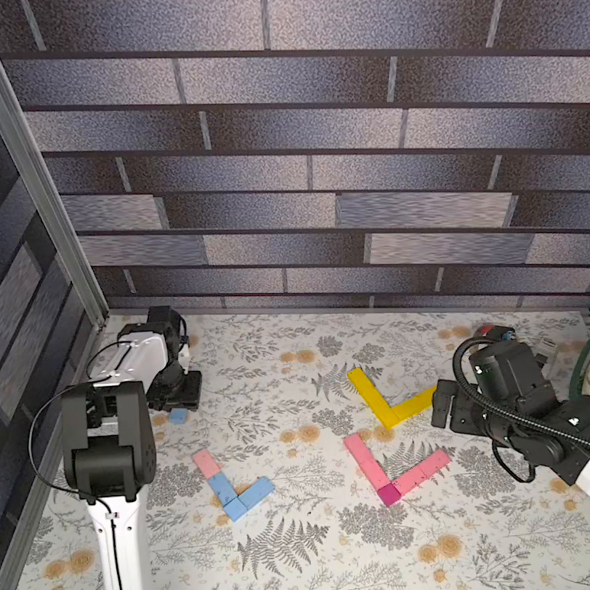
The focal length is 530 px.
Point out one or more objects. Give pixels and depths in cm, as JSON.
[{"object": "pink block five", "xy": [360, 451], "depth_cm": 100.2}, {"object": "magenta small cube", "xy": [389, 493], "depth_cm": 94.3}, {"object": "pink block two", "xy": [410, 479], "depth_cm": 95.8}, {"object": "pink block four", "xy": [205, 461], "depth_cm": 98.6}, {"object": "pink block three", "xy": [373, 469], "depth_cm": 97.2}, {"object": "pink block one", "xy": [431, 465], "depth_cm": 97.9}]
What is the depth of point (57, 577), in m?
0.857
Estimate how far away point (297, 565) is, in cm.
86.8
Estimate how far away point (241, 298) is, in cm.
126.0
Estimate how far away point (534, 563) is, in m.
0.871
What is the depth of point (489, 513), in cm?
92.7
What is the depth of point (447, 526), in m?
0.914
